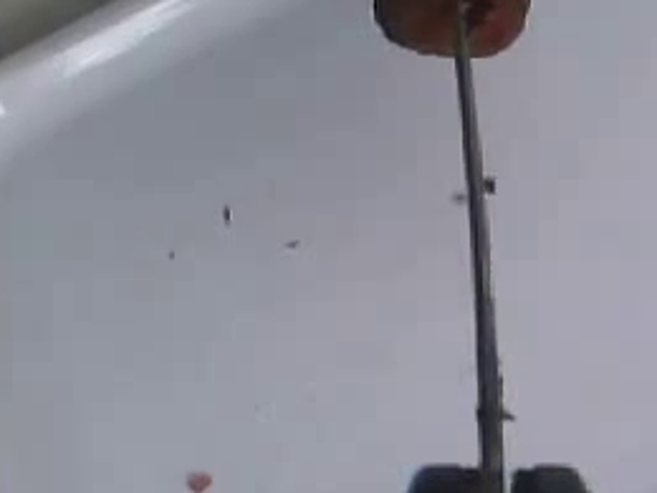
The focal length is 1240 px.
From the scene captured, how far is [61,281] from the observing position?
30.6cm

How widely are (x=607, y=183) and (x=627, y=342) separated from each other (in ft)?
0.125

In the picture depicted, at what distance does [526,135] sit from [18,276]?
125 millimetres

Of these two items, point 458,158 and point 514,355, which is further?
point 458,158

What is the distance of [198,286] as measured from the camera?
296mm

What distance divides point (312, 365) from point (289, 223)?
0.036 m

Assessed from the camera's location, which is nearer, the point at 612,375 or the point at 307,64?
the point at 612,375

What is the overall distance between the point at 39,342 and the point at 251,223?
0.182 ft

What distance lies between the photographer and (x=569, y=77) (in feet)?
0.948

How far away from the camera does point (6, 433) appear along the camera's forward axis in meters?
0.294

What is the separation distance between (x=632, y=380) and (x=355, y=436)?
61mm

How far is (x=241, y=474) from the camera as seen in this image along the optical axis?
10.84 inches

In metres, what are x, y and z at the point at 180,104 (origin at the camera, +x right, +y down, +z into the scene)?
(-0.036, -0.035, 0.317)

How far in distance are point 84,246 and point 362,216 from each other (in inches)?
2.69

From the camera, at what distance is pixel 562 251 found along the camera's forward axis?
27.3cm

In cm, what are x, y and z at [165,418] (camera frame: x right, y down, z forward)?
(-3.6, 3.8, 28.5)

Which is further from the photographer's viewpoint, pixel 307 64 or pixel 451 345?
pixel 307 64

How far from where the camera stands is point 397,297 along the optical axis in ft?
0.919

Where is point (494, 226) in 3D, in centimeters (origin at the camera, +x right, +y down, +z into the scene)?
(3.7, -0.5, 28.0)

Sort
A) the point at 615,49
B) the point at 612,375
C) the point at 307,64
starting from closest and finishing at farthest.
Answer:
the point at 612,375
the point at 615,49
the point at 307,64

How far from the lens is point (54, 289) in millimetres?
306

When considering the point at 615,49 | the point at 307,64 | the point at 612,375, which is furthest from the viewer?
the point at 307,64

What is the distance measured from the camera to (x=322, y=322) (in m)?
0.283
